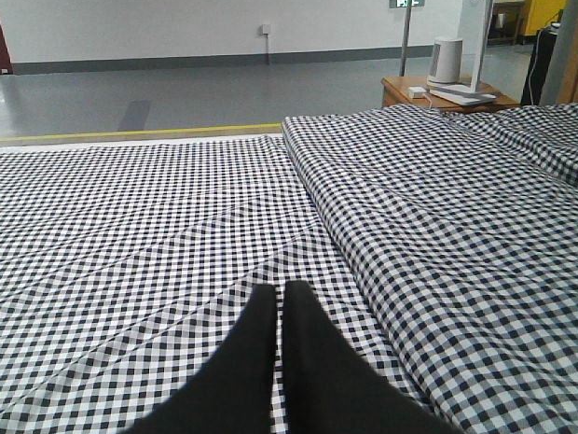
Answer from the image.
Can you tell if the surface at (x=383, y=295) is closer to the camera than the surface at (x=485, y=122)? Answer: yes
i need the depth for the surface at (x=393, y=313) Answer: 27.0in
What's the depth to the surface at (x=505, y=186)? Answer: 37.4in
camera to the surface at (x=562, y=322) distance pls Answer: 24.0in
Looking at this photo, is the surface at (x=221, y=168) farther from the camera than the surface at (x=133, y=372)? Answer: yes
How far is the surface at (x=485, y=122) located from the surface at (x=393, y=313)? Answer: 37.5in
